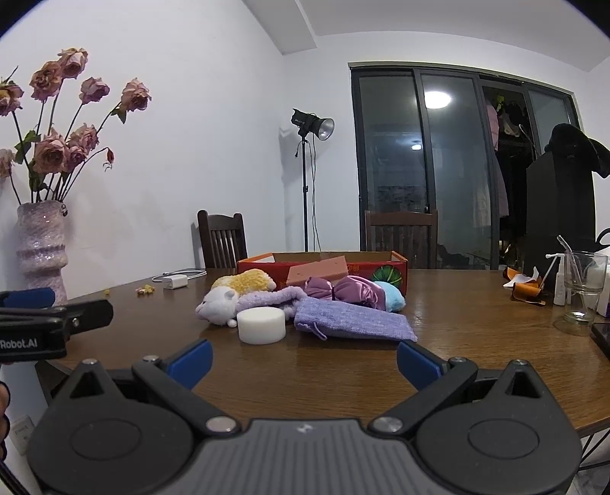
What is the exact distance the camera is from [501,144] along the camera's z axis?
7.913ft

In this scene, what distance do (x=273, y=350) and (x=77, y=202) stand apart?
703mm

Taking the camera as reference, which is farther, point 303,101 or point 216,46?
point 303,101

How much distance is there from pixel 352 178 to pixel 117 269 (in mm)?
1840

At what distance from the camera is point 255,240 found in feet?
5.810

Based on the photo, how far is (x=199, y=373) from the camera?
0.380ft

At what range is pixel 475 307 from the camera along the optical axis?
424 millimetres

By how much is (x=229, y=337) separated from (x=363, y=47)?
267.5cm

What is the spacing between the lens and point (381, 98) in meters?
2.058

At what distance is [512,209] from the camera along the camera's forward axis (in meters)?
2.610

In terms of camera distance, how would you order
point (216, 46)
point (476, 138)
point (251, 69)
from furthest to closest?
point (476, 138)
point (251, 69)
point (216, 46)

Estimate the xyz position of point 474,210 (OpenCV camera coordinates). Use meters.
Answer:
(1.408, -0.543, 2.039)

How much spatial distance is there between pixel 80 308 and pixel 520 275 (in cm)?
86.0

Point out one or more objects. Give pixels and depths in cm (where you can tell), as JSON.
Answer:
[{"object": "purple pouch", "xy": [355, 324], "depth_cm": 31.2}, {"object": "red cardboard box", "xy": [292, 266]}, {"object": "desk", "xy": [477, 324], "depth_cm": 34.6}, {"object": "white foam puck", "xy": [261, 324], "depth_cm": 32.8}]

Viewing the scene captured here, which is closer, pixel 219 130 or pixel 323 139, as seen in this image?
pixel 219 130

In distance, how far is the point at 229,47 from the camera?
1.227 m

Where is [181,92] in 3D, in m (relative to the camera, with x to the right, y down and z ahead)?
(-0.528, -0.777, 0.933)

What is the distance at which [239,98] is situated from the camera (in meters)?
1.432
